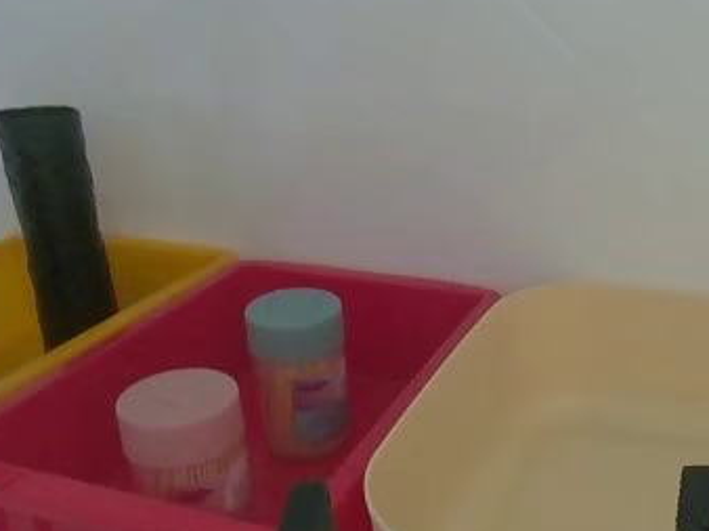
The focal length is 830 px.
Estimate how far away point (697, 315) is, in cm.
45.4
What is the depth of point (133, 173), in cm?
54.5
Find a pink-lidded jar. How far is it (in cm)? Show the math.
Position in the image: (183, 422)
Edge pixels: (121, 449), (245, 436)
Span in the image = √((245 − 121)² + (449 − 436)²) = 125 px
True span ≈ 4.8 cm
Depth = focal length × true span / span in the image = 830 × 4.8 / 125 = 31.9 cm
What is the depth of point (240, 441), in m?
0.348
